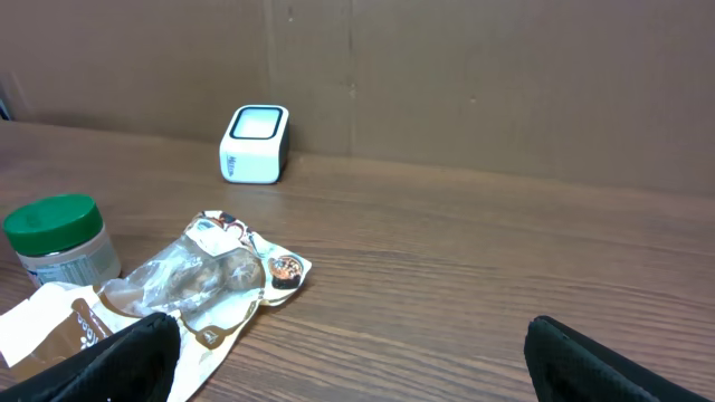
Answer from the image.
Q1. How far must I translate sideways so my jaws align with the round green lid? (Unit: millimeters)
A1. 249 mm left

Q2. Compute the lateral displacement of the packet from the center of the fingertips. (Unit: millimeters)
A2. 121 mm left

Q3. In gripper-forward terms, how far away is the packet from the tips? (Unit: millimeters)
A3. 198 mm

Q4. how far forward along the gripper's pointing direction is the round green lid relative to the finger tips
(Unit: millimeters)
A4. 191 mm

